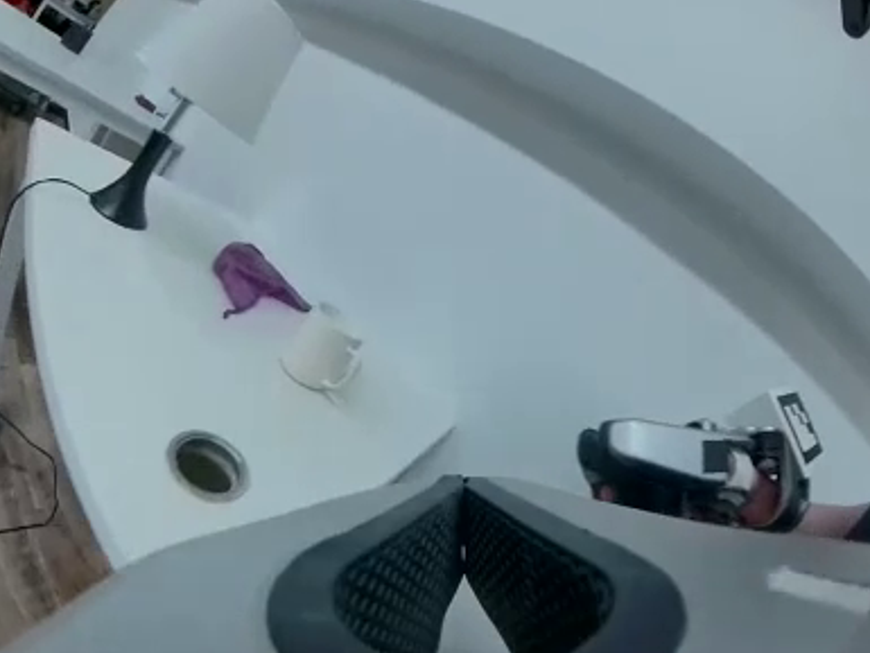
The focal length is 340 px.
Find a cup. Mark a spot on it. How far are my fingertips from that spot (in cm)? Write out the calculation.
Where the fingertips would meet: at (480, 469), depth ~ 11.0 cm
Cup: at (322, 355), depth ~ 40.1 cm
Ahead = object depth - fingertip depth = 40.1 - 11.0 = 29.1 cm
Right of the fingertips ~ -17.3 cm
Down from the fingertips ~ 0.1 cm
Distance = sqrt(ahead**2 + right**2 + down**2) = sqrt(29.1**2 + (-17.3)**2 + 0.1**2) = 33.9 cm
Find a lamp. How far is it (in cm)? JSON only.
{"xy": [215, 62], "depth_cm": 30.7}
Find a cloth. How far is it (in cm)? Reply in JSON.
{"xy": [254, 279], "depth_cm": 51.8}
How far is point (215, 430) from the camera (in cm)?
24.3
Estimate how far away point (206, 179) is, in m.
0.954
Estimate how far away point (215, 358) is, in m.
0.319
